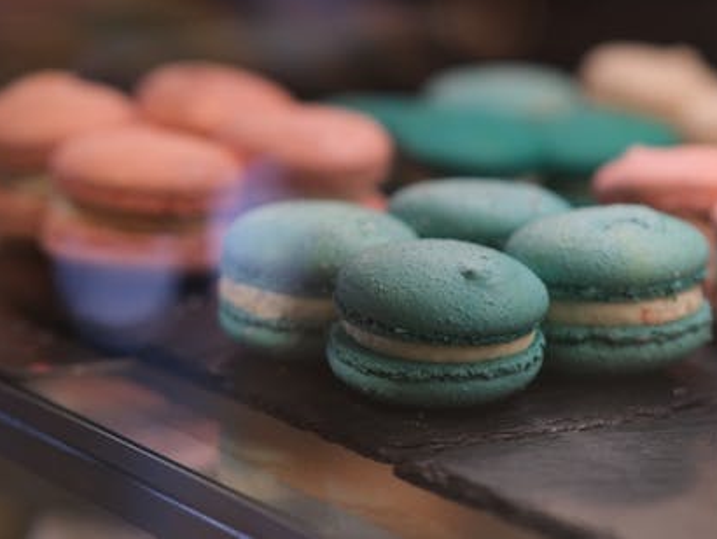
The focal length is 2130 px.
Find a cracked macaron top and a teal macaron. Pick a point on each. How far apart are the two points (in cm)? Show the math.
Cracked macaron top: at (441, 293), depth: about 43.7 cm
Teal macaron: at (438, 324), depth: about 43.6 cm
Gap in the image plane: about 0.6 cm
Depth gap = 43.7 - 43.6 = 0.1 cm
Total distance = sqrt(gap in the image plane^2 + depth gap^2) = sqrt(0.6^2 + 0.1^2) = 0.6 cm
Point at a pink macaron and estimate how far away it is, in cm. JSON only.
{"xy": [677, 179], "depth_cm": 52.3}
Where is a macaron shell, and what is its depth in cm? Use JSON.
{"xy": [431, 375], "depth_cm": 44.1}
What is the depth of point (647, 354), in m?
0.468
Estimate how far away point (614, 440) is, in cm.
44.0
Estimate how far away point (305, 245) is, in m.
0.471
